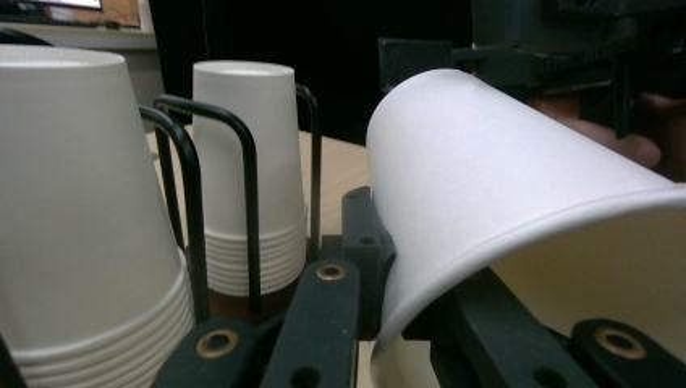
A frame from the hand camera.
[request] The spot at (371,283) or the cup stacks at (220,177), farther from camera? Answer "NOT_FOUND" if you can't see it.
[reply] the cup stacks at (220,177)
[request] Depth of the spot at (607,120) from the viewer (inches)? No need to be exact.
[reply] roughly 6 inches
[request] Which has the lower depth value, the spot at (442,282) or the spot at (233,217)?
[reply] the spot at (442,282)
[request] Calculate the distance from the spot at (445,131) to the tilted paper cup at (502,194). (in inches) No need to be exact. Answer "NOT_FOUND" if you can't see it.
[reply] roughly 1 inch
